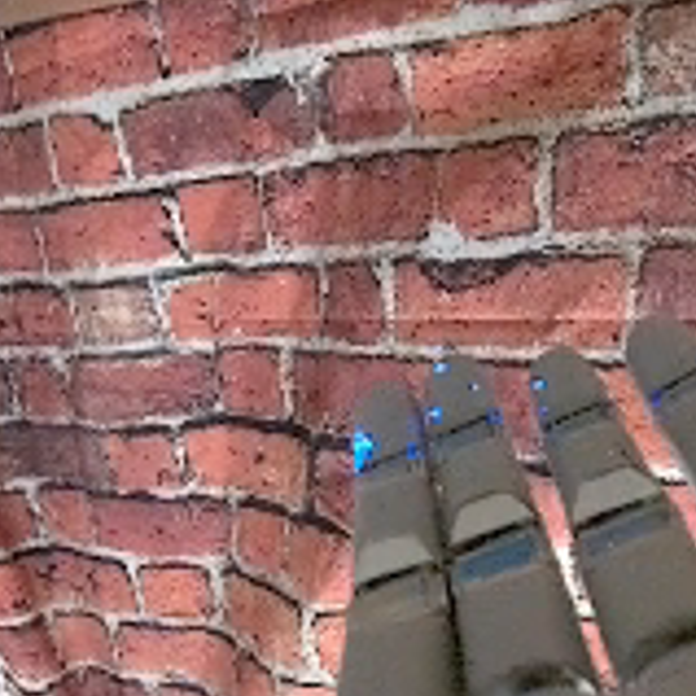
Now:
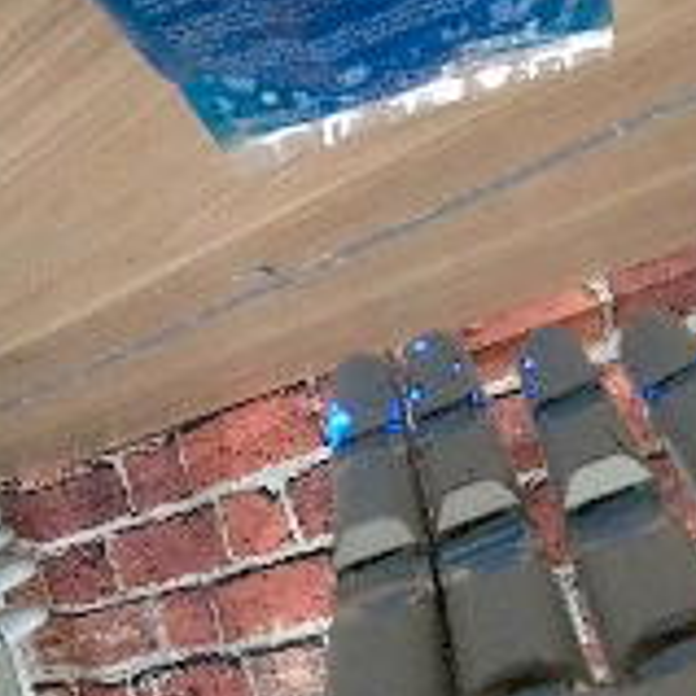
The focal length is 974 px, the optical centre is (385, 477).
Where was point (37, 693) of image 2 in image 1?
out of view
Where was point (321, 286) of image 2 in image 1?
out of view
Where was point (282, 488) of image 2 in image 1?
[114, 118]
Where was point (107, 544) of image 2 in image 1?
out of view
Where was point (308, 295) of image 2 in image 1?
out of view
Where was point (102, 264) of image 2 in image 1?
out of view
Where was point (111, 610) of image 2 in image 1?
out of view
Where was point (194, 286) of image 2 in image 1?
out of view
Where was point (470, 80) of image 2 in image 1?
out of view
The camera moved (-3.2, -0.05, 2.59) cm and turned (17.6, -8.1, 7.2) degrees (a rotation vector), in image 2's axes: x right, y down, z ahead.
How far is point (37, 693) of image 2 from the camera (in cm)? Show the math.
In image 1: out of view, so can't triangulate
Estimated depth ≈ 101.8 cm
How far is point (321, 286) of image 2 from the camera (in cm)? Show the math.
In image 1: out of view, so can't triangulate
Estimated depth ≈ 52.9 cm
